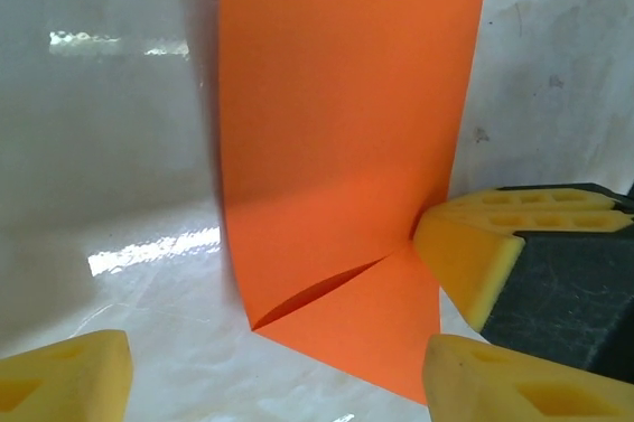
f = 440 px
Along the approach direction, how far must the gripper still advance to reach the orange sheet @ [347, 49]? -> 0.056m.
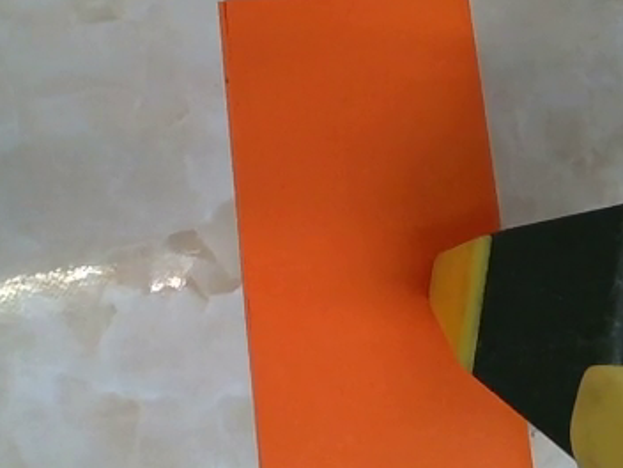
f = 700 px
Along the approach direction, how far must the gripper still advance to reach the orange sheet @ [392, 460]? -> 0.082m.
